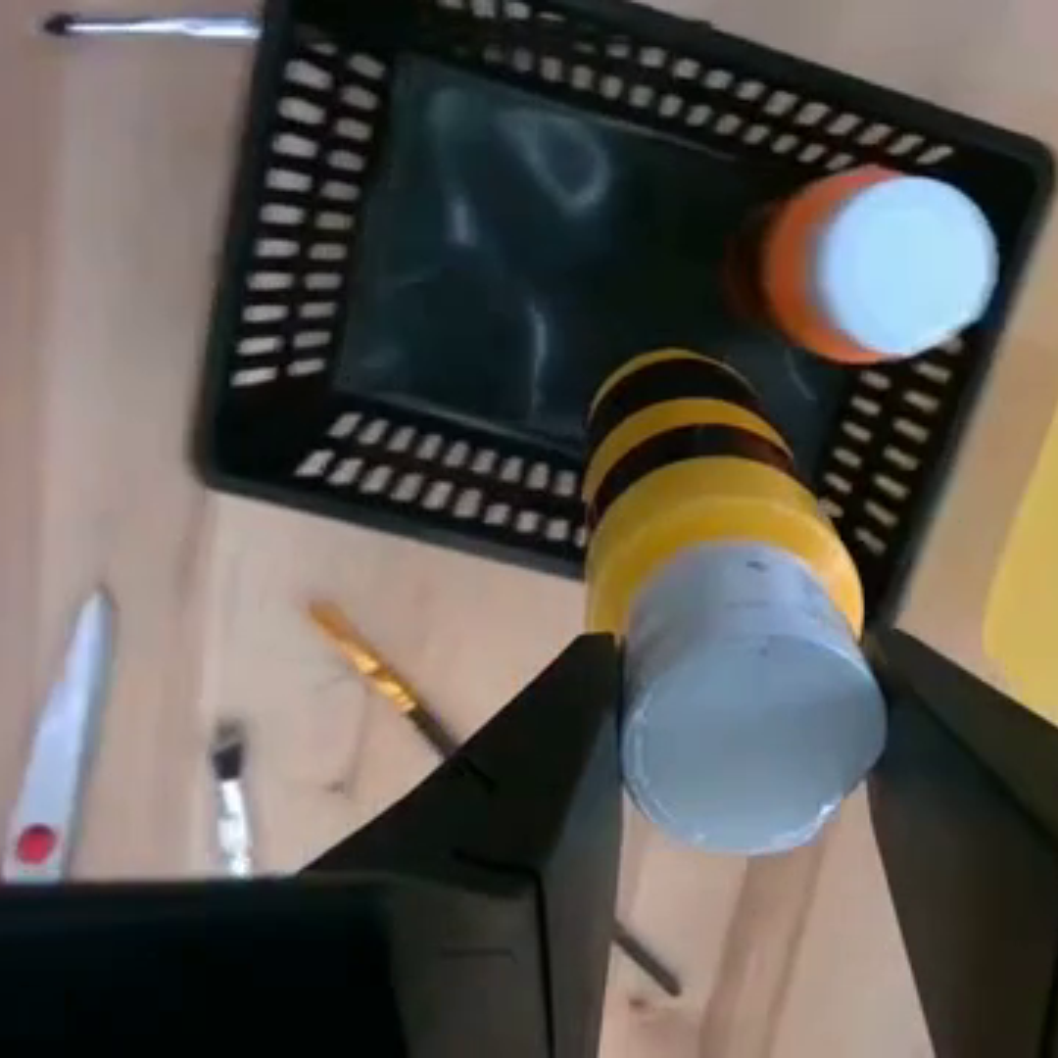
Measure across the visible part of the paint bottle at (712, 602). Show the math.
Actual size ~ 3.1 cm
Edge pixels: (596, 629), (854, 570)
Size in the image = sqrt((854 - 596)**2 + (629 - 570)**2) = 265 px
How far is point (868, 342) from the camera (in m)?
0.150
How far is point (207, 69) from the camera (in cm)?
22.2
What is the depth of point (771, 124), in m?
0.209
